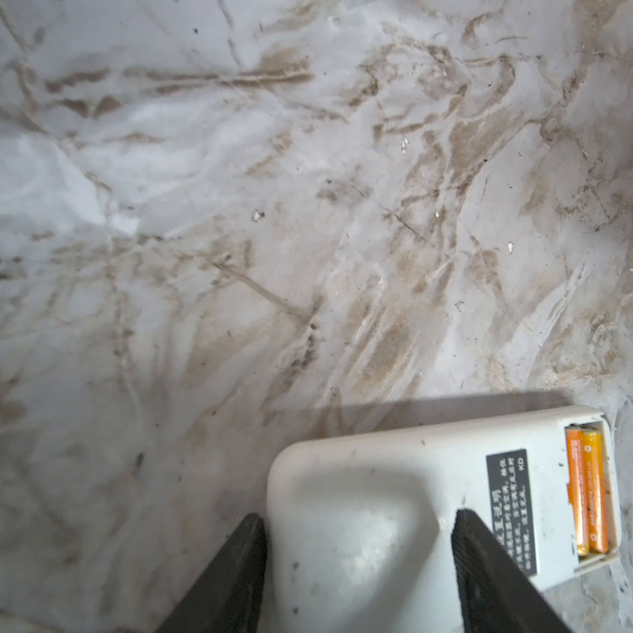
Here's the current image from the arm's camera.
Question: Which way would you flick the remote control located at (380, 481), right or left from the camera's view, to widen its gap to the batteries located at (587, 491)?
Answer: left

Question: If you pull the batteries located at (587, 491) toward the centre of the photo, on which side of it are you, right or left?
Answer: left

